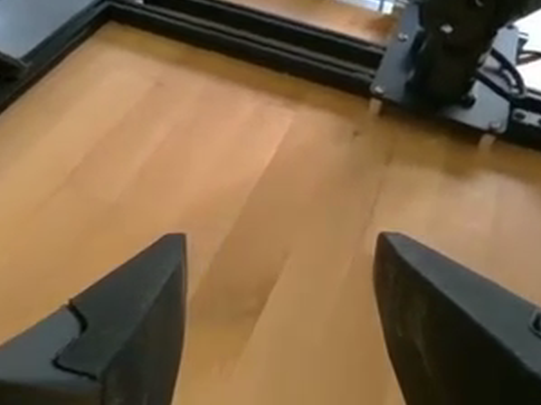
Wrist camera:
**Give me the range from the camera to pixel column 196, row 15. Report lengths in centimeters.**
65.0 centimeters

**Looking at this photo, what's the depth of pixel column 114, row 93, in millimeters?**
549 millimeters

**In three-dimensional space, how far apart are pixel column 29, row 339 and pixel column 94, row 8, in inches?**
24.7 inches

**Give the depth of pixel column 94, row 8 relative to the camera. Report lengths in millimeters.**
623 millimeters

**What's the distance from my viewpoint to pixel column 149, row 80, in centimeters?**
57.0 centimeters

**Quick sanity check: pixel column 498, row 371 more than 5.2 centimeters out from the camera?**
yes

